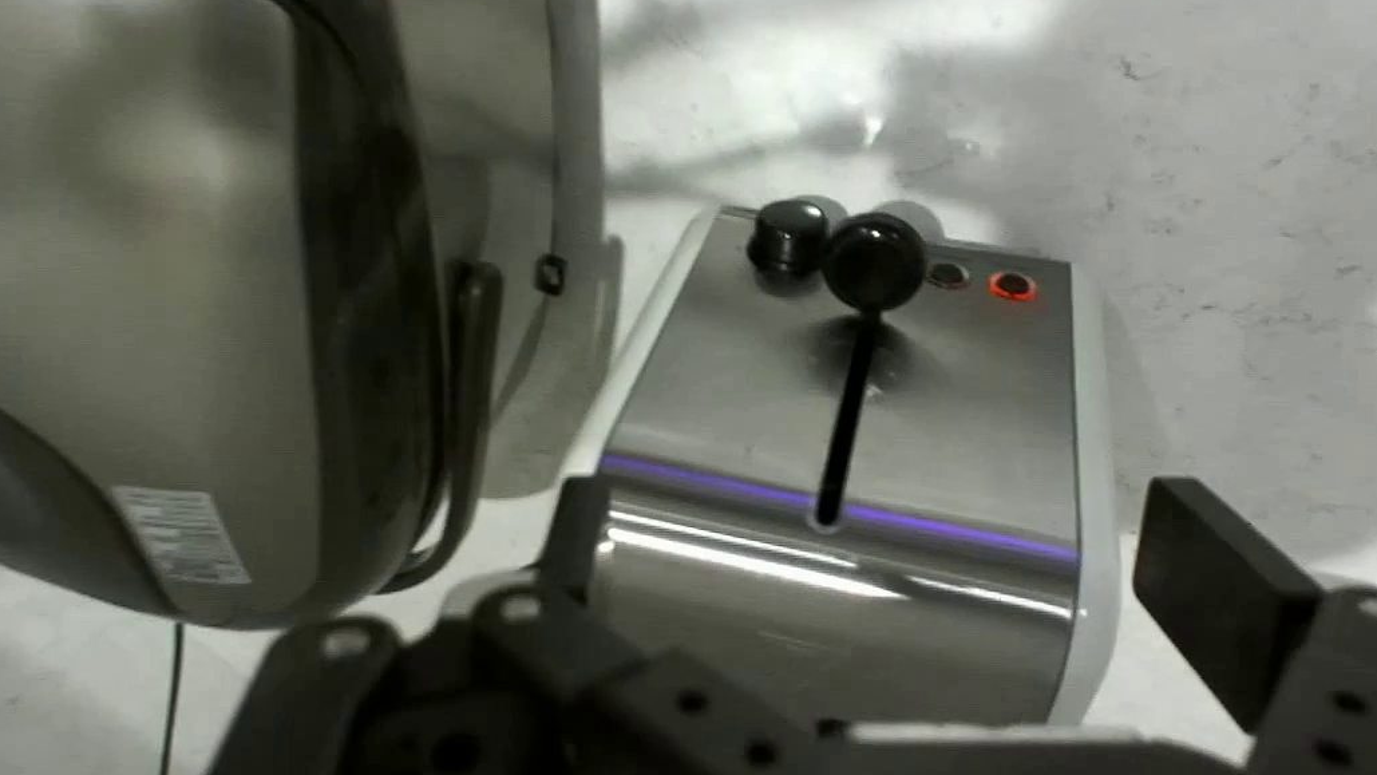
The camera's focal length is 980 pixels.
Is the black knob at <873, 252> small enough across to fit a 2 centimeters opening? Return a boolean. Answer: False
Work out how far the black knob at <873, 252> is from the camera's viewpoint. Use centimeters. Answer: 29.4
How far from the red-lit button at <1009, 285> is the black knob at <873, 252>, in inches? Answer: 2.1
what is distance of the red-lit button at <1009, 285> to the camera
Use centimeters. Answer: 31.8
